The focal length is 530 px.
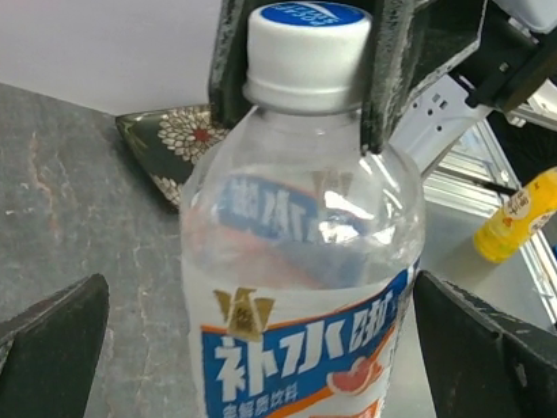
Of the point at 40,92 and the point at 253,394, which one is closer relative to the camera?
the point at 253,394

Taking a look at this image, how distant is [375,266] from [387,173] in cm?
2.3

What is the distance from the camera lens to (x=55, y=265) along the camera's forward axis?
0.59 metres

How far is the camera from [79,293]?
0.13 metres

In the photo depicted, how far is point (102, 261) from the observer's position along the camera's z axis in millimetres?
622

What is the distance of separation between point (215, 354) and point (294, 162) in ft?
0.16

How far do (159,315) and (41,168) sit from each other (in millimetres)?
253

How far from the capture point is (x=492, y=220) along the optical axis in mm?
904

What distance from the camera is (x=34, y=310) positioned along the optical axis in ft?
0.36

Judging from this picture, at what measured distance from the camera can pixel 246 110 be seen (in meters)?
0.14

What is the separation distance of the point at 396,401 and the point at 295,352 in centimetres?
59.4

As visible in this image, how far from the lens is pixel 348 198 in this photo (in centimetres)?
12.1

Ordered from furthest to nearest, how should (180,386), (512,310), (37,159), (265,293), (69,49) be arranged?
(512,310), (69,49), (37,159), (180,386), (265,293)

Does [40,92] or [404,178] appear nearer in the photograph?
[404,178]

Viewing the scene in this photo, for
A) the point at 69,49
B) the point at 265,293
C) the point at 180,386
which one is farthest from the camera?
the point at 69,49

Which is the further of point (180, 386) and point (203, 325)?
point (180, 386)

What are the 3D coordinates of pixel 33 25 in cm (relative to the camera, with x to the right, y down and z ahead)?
(-35.1, -26.4, 74.8)

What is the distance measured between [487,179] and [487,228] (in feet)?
0.75

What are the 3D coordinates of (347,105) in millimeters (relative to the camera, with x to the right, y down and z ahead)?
(16, -24, 124)

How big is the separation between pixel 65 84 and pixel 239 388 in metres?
0.80

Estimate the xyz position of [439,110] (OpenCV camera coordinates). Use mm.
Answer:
(157, -97, 525)

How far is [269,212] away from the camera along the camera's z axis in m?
0.12

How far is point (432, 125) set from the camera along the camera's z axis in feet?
1.76
